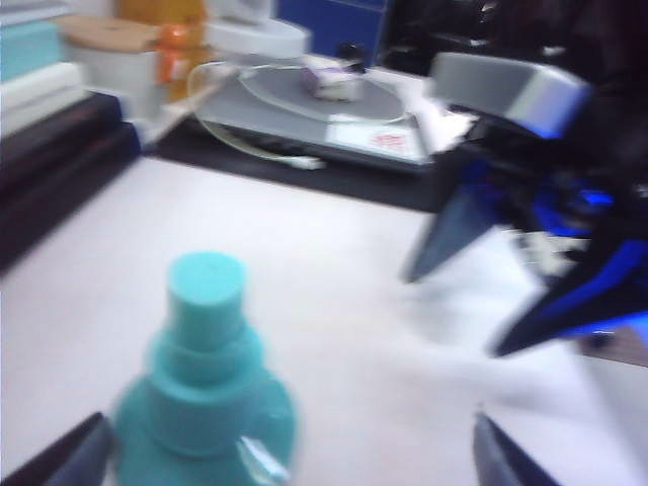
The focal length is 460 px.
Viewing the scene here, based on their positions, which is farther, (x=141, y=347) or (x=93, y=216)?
(x=93, y=216)

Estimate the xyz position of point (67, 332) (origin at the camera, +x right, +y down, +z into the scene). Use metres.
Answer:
(-0.123, 0.041, 0.214)

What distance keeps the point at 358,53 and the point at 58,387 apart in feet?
2.142

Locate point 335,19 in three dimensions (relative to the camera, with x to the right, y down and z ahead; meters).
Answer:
(0.014, -1.019, 2.095)

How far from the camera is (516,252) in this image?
367mm

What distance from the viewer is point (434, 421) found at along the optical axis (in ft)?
0.698

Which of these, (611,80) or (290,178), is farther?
(290,178)

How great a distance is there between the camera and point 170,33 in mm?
392

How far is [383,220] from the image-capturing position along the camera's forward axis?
0.370 meters

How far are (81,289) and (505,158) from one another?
241mm

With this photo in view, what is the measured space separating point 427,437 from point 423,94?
2.185 ft

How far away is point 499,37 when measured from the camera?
0.204 meters

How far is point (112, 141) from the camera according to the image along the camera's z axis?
339 millimetres

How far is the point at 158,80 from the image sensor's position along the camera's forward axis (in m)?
0.408

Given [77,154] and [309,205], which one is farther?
[309,205]

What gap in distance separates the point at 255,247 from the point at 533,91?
19.0cm

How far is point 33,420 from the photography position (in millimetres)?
176
